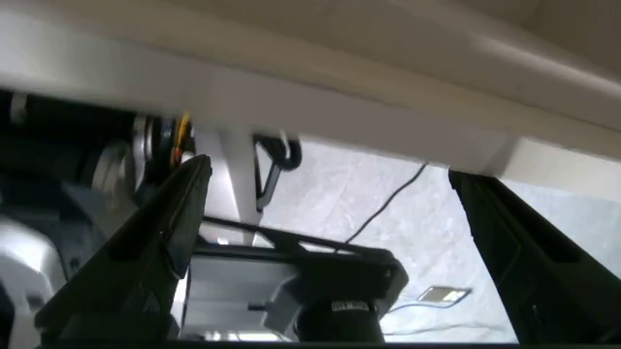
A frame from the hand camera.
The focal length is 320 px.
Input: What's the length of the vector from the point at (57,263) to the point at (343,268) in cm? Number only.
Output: 26.4
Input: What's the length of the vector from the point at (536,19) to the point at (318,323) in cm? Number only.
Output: 34.8
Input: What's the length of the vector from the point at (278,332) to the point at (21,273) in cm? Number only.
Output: 26.3
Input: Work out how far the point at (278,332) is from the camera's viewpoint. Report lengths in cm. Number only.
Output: 38.9
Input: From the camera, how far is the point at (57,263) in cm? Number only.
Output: 25.8
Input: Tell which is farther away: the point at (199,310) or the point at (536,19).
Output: point at (199,310)
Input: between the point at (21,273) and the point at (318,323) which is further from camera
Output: point at (318,323)
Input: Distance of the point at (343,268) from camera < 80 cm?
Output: yes
